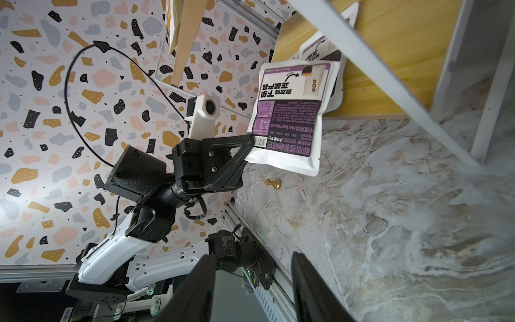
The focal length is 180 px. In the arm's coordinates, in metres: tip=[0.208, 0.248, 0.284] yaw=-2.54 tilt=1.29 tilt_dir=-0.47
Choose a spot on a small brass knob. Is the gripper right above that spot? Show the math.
Small brass knob: at (272, 183)
Going straight down, the gripper lands at: (450, 273)
Gap right in the image ~ -0.291 m
Gap up in the image ~ 0.211 m
Image right, in the arm's axes = (cos(yaw), sin(yaw)) = (cos(-2.54), sin(-2.54)) = (-0.824, -0.566)
Image up, in the arm's axes = (-sin(yaw), cos(yaw)) = (0.566, -0.824)
Move = gap right * image right + gap up * image up = -0.291 * (-0.824, -0.566) + 0.211 * (0.566, -0.824) = (0.359, -0.009) m
Goal = tip + move = (0.208, 0.248) + (0.359, -0.009) = (0.567, 0.239) m
Distance to move = sqrt(0.359**2 + (-0.009)**2) = 0.359 m
Lined up (within 0.02 m)? 0.359 >= 0.02, so no
